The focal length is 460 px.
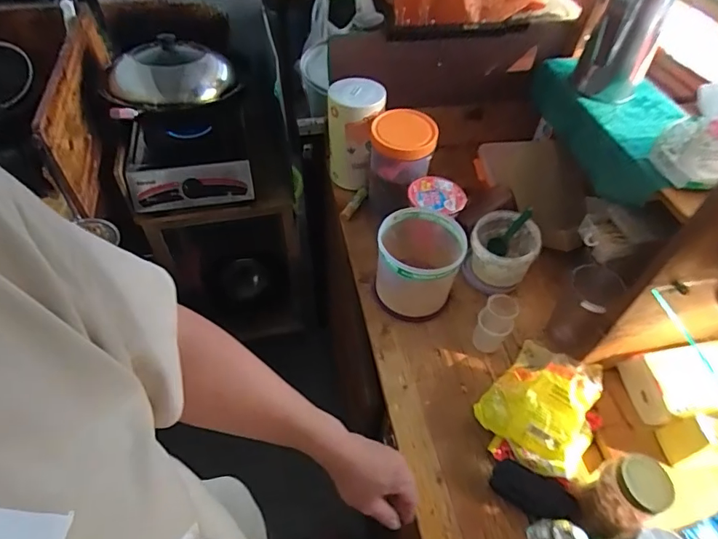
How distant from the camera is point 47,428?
0.202 meters

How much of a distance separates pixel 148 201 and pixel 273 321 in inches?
27.74

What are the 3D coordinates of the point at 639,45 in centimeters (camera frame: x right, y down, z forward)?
(50.1, -39.9, 81.5)

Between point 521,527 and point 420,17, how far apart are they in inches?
34.70

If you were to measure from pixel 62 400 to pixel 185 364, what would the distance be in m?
0.215

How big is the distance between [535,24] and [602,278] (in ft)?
1.869

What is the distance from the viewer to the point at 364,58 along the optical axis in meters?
0.966

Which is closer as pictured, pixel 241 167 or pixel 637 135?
pixel 637 135

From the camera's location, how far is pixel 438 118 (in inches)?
41.61

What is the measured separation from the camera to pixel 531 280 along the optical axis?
87.4 cm

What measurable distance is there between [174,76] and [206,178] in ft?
0.777

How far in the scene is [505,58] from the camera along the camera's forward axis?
3.306 ft

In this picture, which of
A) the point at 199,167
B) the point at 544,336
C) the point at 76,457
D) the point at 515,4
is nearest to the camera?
the point at 76,457

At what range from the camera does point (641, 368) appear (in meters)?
0.674

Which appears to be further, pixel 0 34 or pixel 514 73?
pixel 0 34

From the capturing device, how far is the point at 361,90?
89.4cm

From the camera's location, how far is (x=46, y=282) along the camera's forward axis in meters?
0.217

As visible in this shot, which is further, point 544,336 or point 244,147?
point 244,147

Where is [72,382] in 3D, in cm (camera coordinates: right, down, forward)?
(-13.4, 5.3, 21.9)

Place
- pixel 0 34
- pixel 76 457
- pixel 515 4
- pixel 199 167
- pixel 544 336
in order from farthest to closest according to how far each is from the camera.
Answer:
pixel 0 34 → pixel 199 167 → pixel 515 4 → pixel 544 336 → pixel 76 457

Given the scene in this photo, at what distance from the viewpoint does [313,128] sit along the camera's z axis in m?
1.064

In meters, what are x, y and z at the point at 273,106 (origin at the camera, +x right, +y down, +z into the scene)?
(-0.200, -0.382, 1.090)

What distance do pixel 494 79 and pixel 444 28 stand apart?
0.628 ft
